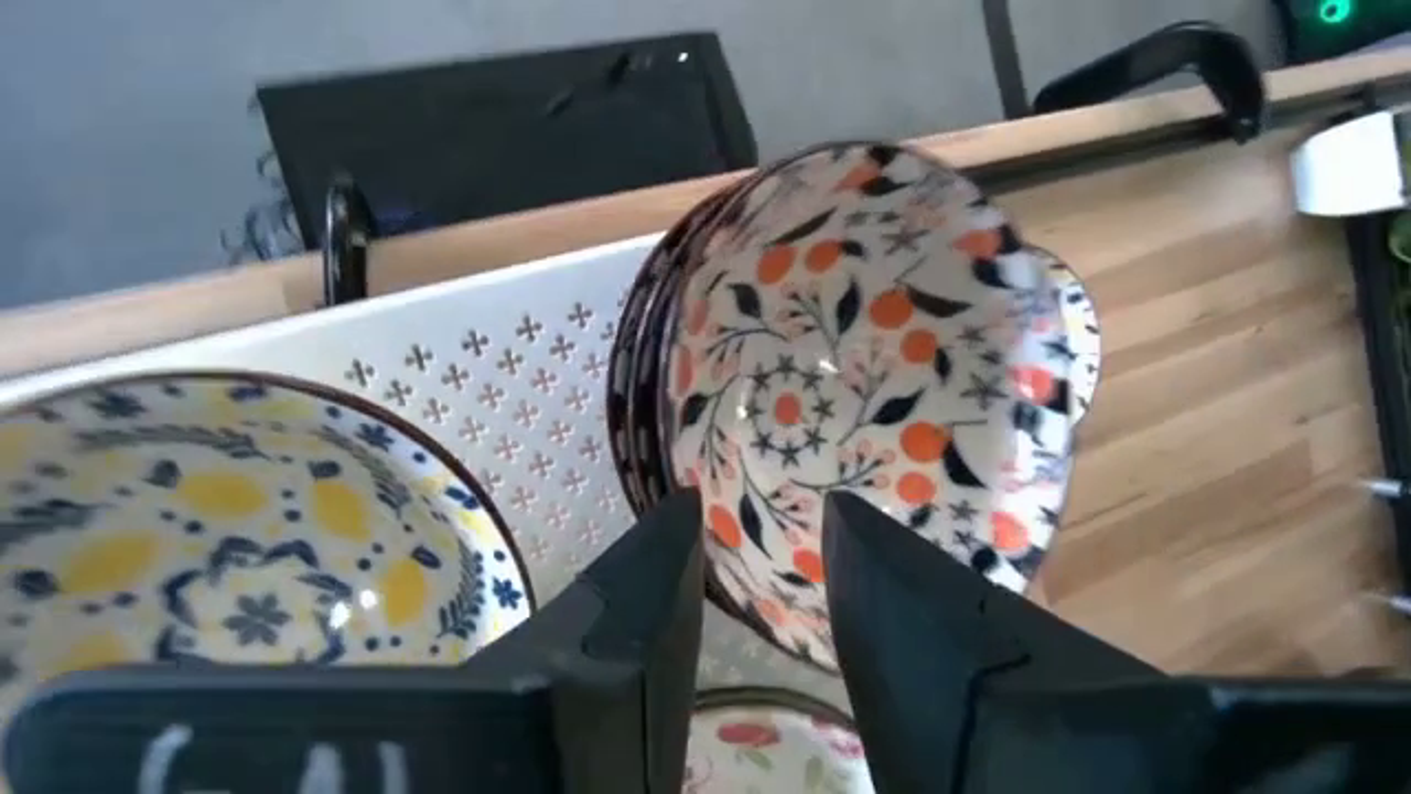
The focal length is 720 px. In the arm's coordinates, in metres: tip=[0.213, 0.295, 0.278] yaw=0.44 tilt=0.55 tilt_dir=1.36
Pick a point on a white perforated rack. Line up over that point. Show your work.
White perforated rack: pixel (472, 351)
Spot straight below the gripper: (611, 495)
Offset right in the picture ~ -0.041 m
Offset up in the picture ~ 0.042 m
Picture right, in the arm's axes = (cos(yaw), sin(yaw)) = (cos(0.44), sin(0.44)) = (0.905, 0.426)
Picture up, in the arm's axes = (-sin(yaw), cos(yaw)) = (-0.426, 0.905)
Move = offset right * picture right + offset up * picture up = -0.041 * (0.905, 0.426) + 0.042 * (-0.426, 0.905) = (-0.055, 0.021) m
Target = tip + move = (0.213, 0.295) + (-0.055, 0.021) = (0.158, 0.316) m
Distance to move = sqrt((-0.055)**2 + 0.021**2) = 0.059 m
Lined up to begin with (within 0.02 m)? 0.059 >= 0.02, so no
